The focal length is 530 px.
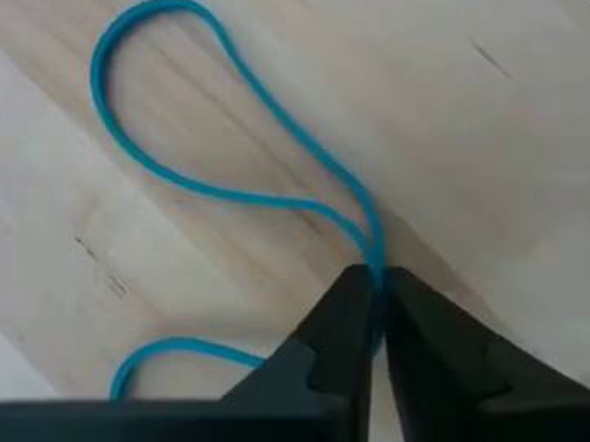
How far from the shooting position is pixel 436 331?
7.5 centimetres

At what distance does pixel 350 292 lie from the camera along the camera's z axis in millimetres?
92

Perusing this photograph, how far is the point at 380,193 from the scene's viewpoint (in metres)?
0.10

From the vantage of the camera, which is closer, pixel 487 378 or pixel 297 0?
pixel 487 378

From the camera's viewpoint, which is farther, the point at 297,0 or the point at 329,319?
the point at 297,0

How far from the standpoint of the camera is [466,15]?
0.10m

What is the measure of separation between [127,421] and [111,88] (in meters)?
0.09

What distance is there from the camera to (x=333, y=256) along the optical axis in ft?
0.35

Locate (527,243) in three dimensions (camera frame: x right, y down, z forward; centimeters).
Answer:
(4.6, 0.4, 10.1)

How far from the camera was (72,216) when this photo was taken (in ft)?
0.36

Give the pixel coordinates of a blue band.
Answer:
(214, 115)

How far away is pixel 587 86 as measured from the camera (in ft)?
0.32

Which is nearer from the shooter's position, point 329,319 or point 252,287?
point 329,319

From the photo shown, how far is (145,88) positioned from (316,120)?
0.04 m

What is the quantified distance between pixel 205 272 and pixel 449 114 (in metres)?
0.06

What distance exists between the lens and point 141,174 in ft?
0.36

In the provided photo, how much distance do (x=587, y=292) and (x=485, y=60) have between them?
50mm

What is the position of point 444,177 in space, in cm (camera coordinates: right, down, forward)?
(3.0, -0.9, 10.2)
